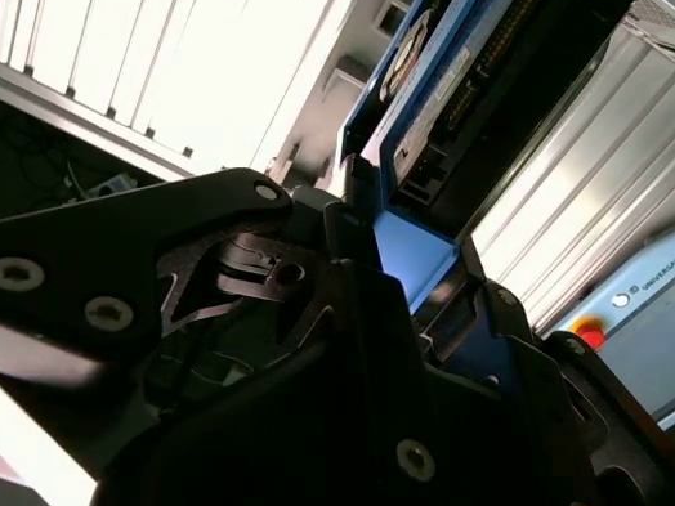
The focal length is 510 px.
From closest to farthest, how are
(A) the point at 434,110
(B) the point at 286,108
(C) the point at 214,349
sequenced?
1. (A) the point at 434,110
2. (B) the point at 286,108
3. (C) the point at 214,349

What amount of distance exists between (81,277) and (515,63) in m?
0.101

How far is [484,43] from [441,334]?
72 mm

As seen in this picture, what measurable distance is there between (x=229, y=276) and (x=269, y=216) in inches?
0.59

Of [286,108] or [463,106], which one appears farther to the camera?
[286,108]

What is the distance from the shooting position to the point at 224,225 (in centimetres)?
9.7

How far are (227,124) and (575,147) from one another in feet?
1.112

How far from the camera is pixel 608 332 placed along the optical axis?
54.6cm

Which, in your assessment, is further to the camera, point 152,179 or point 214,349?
point 214,349

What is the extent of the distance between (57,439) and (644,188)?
22.12 inches

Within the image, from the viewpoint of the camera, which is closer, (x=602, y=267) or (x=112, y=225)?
(x=112, y=225)

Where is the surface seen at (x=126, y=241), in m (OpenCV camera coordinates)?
(-0.033, -0.002, 0.081)

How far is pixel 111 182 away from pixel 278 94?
1131 mm

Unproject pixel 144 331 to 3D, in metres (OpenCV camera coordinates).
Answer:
(-0.026, 0.011, 0.070)

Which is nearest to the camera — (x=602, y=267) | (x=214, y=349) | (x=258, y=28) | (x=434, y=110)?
(x=434, y=110)

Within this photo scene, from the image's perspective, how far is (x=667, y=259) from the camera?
49.6cm

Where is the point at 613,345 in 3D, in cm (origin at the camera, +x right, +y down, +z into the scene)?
(31.2, 10.5, 55.7)

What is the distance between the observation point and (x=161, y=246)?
85 millimetres

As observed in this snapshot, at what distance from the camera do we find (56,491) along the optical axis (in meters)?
0.068

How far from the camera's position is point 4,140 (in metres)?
1.414

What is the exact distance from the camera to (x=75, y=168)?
1.441 meters

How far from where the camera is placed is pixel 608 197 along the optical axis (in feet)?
1.660

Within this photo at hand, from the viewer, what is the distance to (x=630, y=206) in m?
0.509
